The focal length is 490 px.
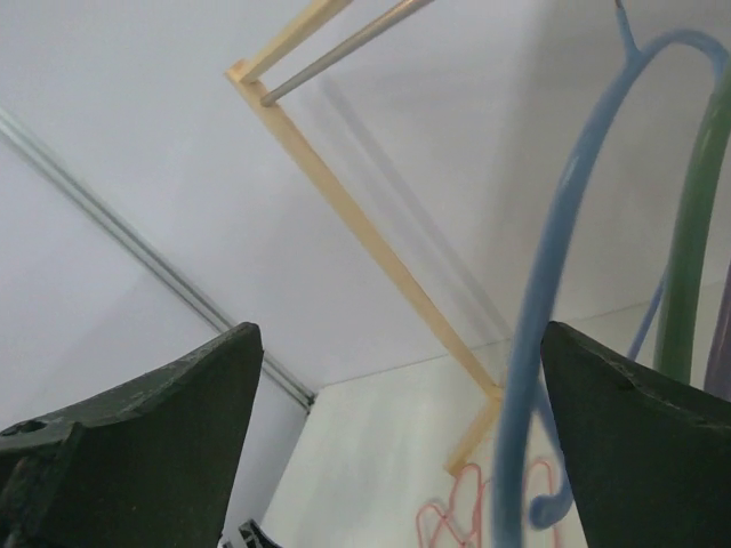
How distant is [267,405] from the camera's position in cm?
111.5

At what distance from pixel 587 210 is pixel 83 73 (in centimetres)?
76.0

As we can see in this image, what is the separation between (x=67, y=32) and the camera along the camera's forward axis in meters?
0.724

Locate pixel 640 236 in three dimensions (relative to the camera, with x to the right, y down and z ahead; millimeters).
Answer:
(384, -52, 656)

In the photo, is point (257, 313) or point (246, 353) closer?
point (246, 353)

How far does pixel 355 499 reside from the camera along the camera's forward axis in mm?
818

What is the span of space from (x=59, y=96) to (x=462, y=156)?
0.635 m

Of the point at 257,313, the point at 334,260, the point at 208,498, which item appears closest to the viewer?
the point at 208,498

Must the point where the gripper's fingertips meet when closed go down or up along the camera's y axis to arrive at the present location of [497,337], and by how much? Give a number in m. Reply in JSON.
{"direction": "down", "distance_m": 0.097}

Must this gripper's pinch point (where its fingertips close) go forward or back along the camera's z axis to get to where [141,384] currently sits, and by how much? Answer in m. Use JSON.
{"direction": "back", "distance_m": 0.050}

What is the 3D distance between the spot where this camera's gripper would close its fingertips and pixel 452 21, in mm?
520

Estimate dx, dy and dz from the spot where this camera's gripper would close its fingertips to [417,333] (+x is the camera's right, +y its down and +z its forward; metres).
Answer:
(0.089, 0.096, 0.779)

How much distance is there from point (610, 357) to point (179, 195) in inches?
34.06

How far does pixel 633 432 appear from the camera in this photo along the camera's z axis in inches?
3.40

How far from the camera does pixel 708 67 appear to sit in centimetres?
50.4

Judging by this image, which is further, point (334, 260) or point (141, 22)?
point (334, 260)

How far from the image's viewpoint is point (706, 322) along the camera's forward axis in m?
0.629

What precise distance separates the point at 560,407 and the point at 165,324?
972 millimetres

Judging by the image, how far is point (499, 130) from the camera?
623mm

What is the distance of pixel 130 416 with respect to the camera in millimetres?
82

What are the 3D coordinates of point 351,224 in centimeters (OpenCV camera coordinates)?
(-1.6, -6.1, 60.8)

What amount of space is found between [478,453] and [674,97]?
541mm

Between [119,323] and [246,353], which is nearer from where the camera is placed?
[246,353]

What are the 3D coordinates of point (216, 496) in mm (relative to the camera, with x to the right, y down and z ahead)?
(-34, 51, 116)

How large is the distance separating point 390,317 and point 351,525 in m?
0.353

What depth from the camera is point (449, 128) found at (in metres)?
0.642

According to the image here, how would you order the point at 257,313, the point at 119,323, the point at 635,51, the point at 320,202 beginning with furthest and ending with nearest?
the point at 257,313 → the point at 119,323 → the point at 320,202 → the point at 635,51
